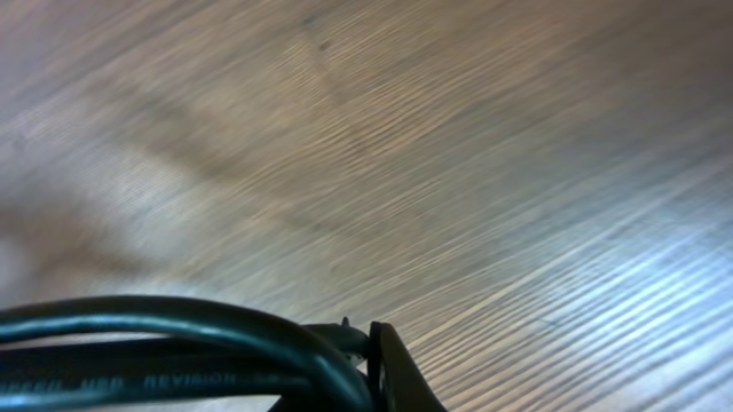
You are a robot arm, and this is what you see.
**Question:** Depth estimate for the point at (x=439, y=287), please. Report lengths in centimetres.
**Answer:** It's about 25.5 centimetres away.

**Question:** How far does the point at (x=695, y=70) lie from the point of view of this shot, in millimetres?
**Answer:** I'd estimate 251 millimetres.

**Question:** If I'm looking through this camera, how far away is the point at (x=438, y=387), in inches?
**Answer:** It's 10.2 inches away.

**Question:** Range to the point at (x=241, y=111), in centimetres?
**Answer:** Looks like 25.0 centimetres.

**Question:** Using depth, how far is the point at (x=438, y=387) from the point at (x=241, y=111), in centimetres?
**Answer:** It's about 23.3 centimetres.

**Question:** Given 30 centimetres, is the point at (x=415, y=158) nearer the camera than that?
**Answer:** yes

